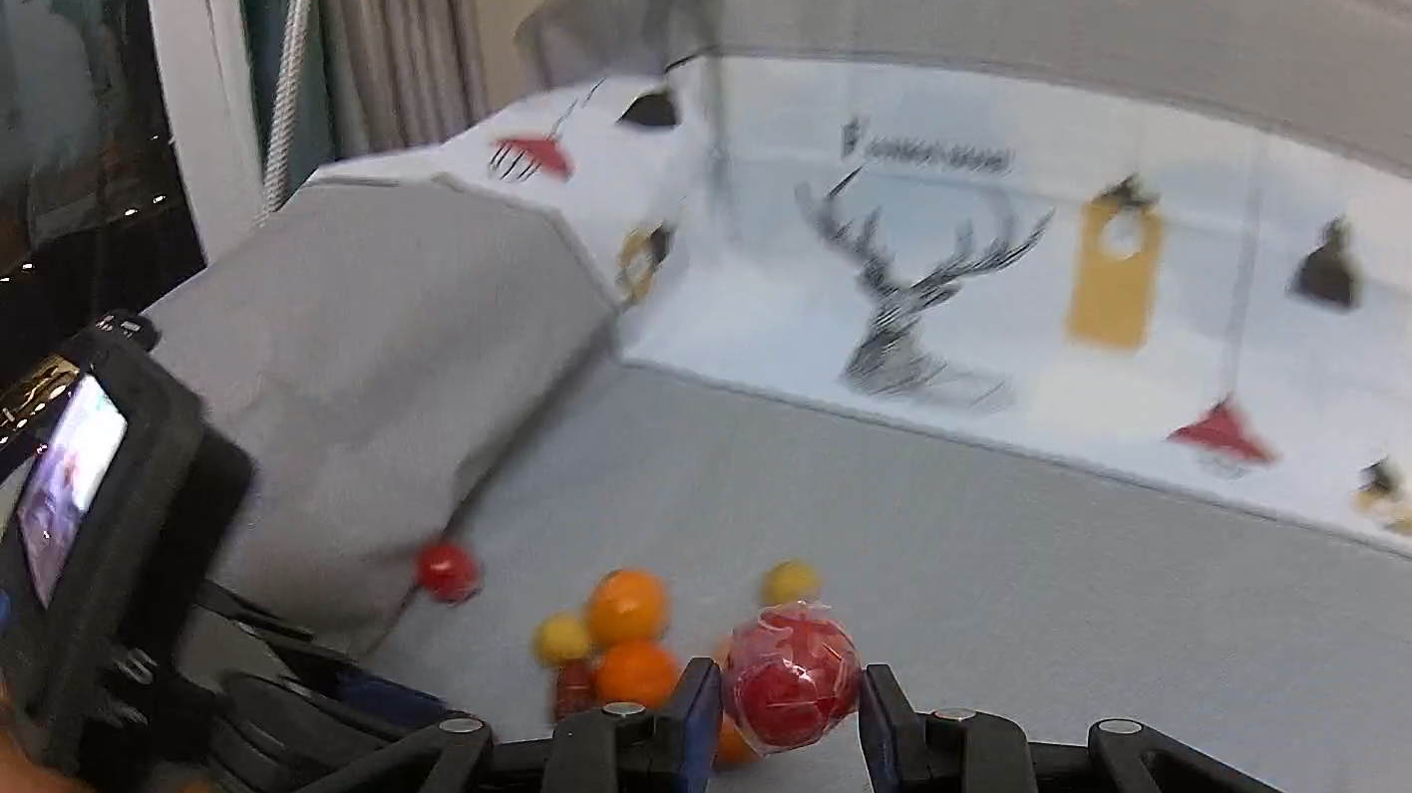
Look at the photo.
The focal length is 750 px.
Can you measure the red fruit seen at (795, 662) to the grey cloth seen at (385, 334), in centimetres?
33.3 centimeters
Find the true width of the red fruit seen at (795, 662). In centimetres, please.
2.7 centimeters
